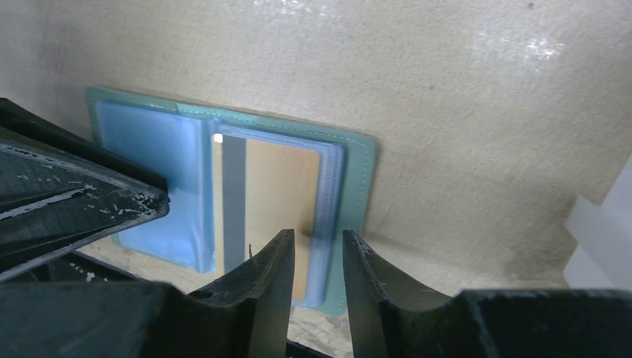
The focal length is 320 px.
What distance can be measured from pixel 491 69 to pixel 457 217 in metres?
0.064

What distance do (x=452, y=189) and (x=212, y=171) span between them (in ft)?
0.393

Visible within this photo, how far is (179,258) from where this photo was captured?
0.665 ft

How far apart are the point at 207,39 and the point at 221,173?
0.213 feet

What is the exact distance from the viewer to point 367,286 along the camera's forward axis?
83 millimetres

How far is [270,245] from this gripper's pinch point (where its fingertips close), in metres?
0.036

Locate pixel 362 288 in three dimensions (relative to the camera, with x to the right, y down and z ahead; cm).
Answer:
(1.0, 2.6, 8.0)

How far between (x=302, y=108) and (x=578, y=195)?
0.122 meters

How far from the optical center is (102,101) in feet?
0.587

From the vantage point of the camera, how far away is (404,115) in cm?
13.9

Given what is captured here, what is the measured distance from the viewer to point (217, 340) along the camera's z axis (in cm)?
4.8

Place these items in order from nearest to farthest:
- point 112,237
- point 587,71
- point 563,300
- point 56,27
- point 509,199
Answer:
point 563,300 < point 587,71 < point 509,199 < point 56,27 < point 112,237

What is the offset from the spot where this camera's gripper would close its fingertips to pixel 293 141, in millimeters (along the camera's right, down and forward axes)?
(-12, -46, 8)

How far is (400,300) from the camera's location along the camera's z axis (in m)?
0.069

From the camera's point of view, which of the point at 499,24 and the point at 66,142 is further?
the point at 66,142

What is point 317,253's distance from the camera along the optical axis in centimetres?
17.4

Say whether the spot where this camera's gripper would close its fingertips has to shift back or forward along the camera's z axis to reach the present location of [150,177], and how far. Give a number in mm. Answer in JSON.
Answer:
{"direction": "forward", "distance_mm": 19}

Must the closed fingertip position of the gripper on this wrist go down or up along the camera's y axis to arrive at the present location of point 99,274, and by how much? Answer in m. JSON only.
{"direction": "down", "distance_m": 0.040}

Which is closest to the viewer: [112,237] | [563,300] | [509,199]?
[563,300]

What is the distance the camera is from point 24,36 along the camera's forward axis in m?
0.178

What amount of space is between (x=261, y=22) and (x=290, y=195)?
0.081 metres

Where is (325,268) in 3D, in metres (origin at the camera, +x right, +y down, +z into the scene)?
(0.002, 0.046, 0.177)

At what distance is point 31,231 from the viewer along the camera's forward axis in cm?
13.5

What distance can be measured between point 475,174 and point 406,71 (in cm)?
5.3

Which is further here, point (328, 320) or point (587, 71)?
point (328, 320)

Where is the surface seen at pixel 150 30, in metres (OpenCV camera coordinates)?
(-0.083, -0.075, 0.156)
